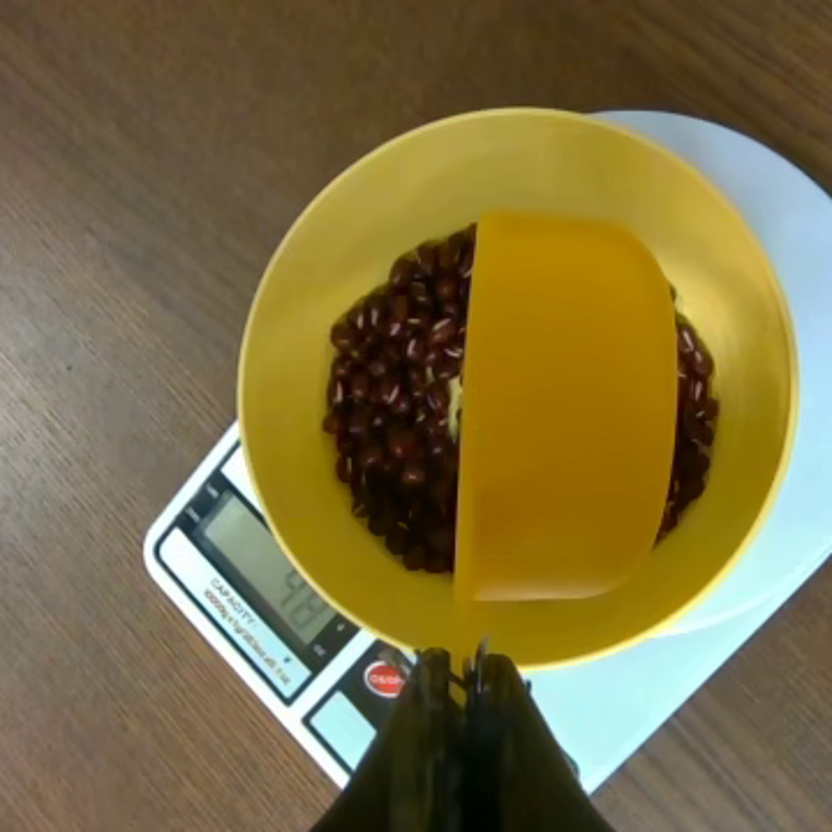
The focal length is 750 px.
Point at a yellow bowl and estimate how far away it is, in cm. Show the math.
Pixel: (493, 160)
Endpoints: (247, 335), (790, 436)
Span in pixels = √((790 - 247)² + (436 - 335)²) = 552 px
Physical span ≈ 11.8 cm
Depth = focal length × physical span / span in pixels = 750 × 11.8 / 552 = 16.0 cm
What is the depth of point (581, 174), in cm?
17.3
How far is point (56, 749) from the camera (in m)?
0.26
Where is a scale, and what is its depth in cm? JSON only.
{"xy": [299, 650], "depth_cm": 23.1}
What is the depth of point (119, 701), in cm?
26.0
